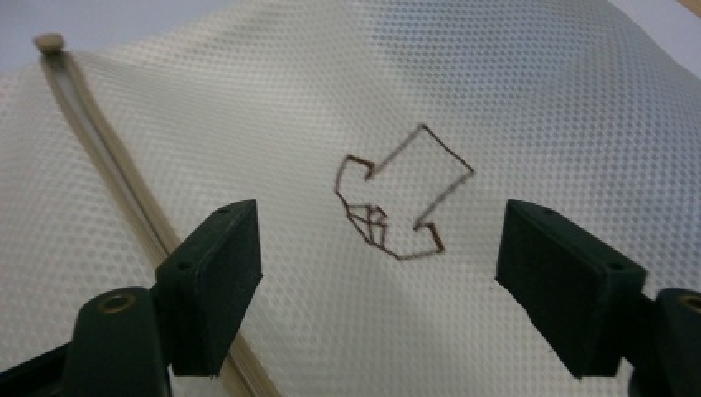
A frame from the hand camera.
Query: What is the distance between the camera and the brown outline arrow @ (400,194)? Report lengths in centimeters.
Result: Around 17.1 centimeters.
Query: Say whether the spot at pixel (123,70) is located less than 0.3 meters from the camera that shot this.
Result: Yes.
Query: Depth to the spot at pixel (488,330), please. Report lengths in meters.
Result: Around 0.151 meters.
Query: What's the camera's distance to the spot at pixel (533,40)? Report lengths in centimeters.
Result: Around 18.2 centimeters.
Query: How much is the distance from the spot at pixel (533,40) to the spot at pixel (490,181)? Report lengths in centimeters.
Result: Around 7.6 centimeters.
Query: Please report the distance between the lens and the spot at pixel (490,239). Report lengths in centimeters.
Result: Around 16.8 centimeters.
